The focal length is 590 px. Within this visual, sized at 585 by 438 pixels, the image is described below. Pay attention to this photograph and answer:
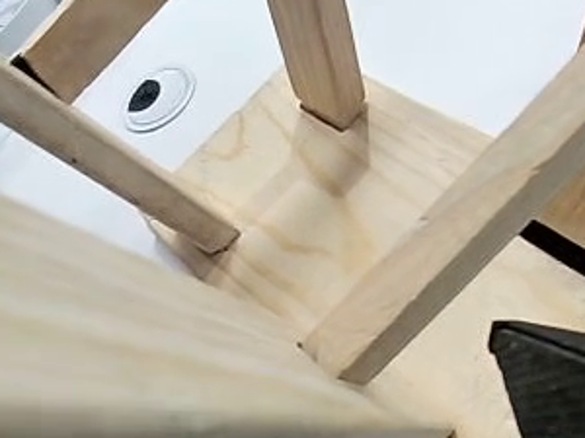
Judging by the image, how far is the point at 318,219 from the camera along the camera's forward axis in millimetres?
264

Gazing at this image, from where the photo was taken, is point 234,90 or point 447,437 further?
point 234,90

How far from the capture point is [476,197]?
0.368 ft

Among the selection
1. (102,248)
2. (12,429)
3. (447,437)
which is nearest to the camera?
(12,429)

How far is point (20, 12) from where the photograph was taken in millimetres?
465

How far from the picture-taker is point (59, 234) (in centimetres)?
8.3

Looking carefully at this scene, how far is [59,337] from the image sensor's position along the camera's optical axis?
2.25 inches

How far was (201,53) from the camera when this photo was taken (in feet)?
1.40

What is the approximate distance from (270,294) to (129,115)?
0.22 m

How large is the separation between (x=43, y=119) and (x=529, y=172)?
0.536 feet

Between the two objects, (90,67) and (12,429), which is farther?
(90,67)

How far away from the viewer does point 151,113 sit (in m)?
0.41

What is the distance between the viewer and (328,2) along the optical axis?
0.884 feet

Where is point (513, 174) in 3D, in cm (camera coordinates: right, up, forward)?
(3.9, 0.7, 11.2)

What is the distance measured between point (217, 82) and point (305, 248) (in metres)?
0.18

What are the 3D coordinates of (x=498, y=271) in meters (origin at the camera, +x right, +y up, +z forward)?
(0.071, -0.019, 0.211)

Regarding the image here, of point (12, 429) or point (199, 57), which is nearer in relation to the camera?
point (12, 429)

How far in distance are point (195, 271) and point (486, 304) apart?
14.2 cm

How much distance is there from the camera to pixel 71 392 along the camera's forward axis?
50 mm

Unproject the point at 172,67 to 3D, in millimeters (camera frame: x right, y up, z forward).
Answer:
(-86, 106, 430)

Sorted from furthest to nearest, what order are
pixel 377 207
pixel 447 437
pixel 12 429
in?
1. pixel 377 207
2. pixel 447 437
3. pixel 12 429

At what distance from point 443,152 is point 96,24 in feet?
0.47

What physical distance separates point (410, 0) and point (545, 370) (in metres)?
0.32
